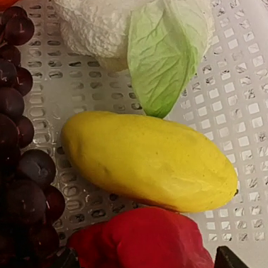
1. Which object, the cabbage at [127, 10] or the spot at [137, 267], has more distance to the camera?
The cabbage at [127, 10]
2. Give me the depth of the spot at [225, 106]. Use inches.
6.8 in
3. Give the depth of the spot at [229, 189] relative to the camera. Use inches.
5.7 in
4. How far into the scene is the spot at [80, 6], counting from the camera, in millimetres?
121 mm
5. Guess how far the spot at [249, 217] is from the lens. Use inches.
6.2 in
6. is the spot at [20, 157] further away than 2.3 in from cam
Yep
